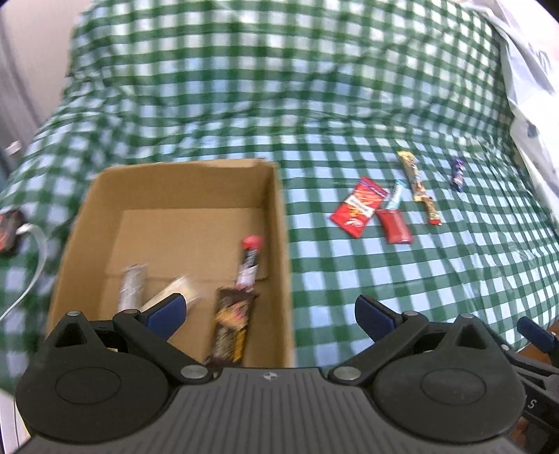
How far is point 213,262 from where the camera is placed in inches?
14.93

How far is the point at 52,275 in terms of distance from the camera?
0.281 meters

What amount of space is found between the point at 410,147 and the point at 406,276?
37.4 centimetres

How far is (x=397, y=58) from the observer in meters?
0.486

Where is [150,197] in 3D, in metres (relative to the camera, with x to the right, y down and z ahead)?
(-0.205, -0.060, 0.400)

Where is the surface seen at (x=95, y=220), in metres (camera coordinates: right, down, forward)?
(-0.271, -0.019, 0.331)

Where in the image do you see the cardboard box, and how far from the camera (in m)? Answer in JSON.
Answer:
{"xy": [280, 224], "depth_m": 0.303}

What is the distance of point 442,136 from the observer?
606 millimetres

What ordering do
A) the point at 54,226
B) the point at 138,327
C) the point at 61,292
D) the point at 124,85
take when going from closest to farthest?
the point at 138,327, the point at 61,292, the point at 54,226, the point at 124,85

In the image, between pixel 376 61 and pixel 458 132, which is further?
pixel 458 132

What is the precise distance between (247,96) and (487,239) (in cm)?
64.9

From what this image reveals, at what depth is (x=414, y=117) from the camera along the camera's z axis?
1.937 ft

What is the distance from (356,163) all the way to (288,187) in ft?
0.581

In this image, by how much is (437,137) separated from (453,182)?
0.178 m

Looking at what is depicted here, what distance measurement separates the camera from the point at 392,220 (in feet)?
1.485

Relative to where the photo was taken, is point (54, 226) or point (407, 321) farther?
point (54, 226)

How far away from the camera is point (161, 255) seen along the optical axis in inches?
14.95

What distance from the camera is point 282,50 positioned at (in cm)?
47.6
